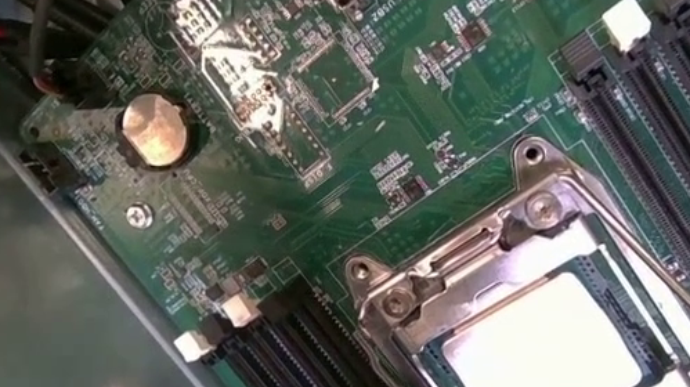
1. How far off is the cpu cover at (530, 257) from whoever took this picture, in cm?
It's about 13.8 centimeters away.
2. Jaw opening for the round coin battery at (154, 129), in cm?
2.0 centimeters or so.
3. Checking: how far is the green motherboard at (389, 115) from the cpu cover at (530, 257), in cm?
About 5.2 centimeters apart.
